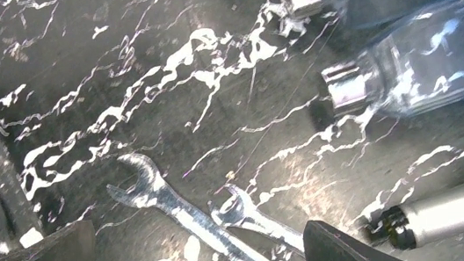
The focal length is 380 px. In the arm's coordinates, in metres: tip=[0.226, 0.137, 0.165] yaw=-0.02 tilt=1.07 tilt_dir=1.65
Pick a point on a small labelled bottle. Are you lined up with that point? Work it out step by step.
Small labelled bottle: at (454, 51)
Where the gripper would land if lowered vertically: (233, 239)
Error right in the picture ~ 0.140 m
Error up in the picture ~ 0.107 m
Picture right, in the arm's axes = (cos(yaw), sin(yaw)) = (cos(-0.02), sin(-0.02)) = (1.000, -0.020)
Picture up, in the arm's axes = (-sin(yaw), cos(yaw)) = (0.020, 1.000)
Move = error right * picture right + error up * picture up = 0.140 * (1.000, -0.020) + 0.107 * (0.020, 1.000) = (0.142, 0.104) m
Goal = tip + move = (0.226, 0.137) + (0.142, 0.104) = (0.368, 0.241) m
Length of the move = sqrt(0.142**2 + 0.104**2) = 0.176 m
Lined up (within 0.02 m)? 0.176 >= 0.02, so no
